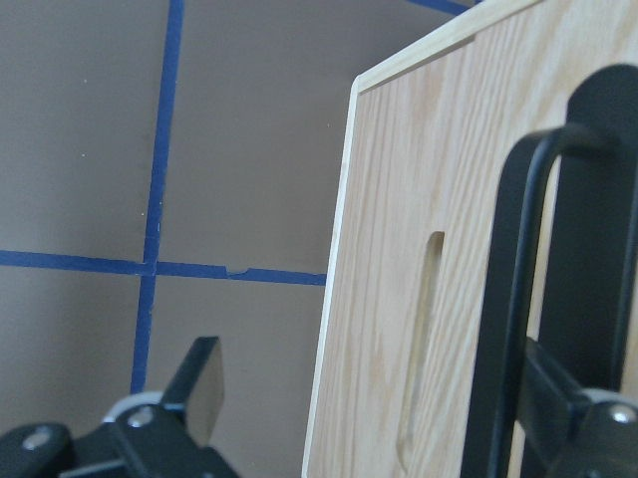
Q1. Should you shift left or right to be lined up with the handle near [508, 300]? Format: JSON
A1. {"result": "right"}

Q2. Could you estimate how far the handle near [508, 300] is from the camera? Measure in inches. Format: JSON
A2. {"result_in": 5.1}

